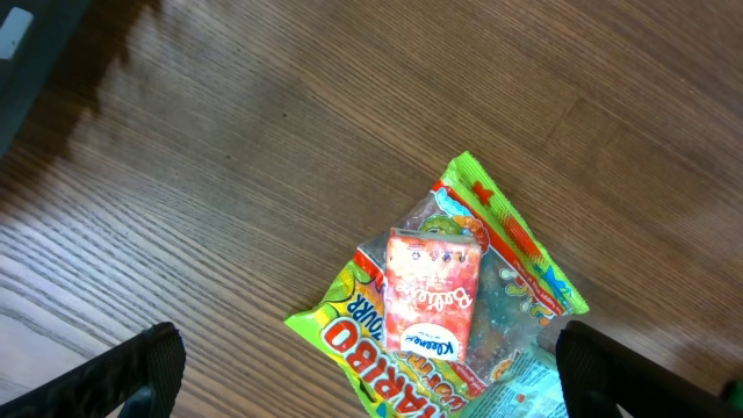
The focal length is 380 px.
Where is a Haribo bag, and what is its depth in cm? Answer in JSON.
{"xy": [409, 384], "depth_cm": 24.9}
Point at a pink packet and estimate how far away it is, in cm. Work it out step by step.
Position in the image: (432, 259)
Edges: (421, 355), (436, 234)
Span in pixels = sqrt((436 - 421)**2 + (355 - 234)**2) = 122 px
Physical span ~ 7.2 cm
Distance = focal length * physical span / span in pixels = 380 * 7.2 / 122 = 22.4 cm
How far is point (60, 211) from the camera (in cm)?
24.4
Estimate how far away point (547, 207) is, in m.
0.267
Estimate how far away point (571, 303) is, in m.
0.253
